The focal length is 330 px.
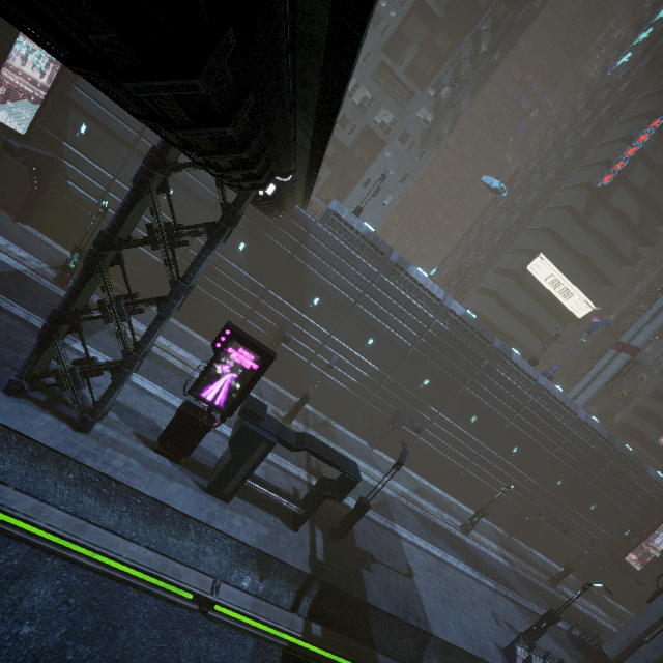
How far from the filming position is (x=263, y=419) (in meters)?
13.0

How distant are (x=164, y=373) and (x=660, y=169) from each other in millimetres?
54092

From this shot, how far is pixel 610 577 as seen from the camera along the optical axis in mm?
37000

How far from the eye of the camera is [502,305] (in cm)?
4069

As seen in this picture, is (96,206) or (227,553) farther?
(96,206)

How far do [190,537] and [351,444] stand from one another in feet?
53.0

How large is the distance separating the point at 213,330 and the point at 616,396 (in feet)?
164

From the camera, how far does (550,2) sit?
5525 centimetres

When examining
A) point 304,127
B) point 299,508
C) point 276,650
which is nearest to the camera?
point 304,127

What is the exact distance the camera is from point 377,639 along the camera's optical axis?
45.2 ft

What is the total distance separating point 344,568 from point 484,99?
2836 inches

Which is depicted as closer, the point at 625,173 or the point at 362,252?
the point at 362,252

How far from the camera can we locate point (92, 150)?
21250 mm

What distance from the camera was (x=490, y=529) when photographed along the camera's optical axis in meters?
31.0

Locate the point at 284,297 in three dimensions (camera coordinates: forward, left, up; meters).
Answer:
(25.00, 3.55, 2.54)

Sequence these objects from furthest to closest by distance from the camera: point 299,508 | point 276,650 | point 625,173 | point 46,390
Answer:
point 625,173, point 299,508, point 46,390, point 276,650

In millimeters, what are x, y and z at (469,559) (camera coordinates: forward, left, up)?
(23297, -9719, -16053)

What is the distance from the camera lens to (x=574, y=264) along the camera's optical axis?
3878cm

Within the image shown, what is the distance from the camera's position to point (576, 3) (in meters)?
55.7

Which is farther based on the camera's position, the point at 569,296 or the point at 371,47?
the point at 569,296

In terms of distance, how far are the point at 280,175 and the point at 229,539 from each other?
13442 millimetres

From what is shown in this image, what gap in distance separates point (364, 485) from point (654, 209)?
46144mm

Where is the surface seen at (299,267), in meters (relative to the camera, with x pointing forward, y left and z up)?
(24.31, 2.32, 4.67)
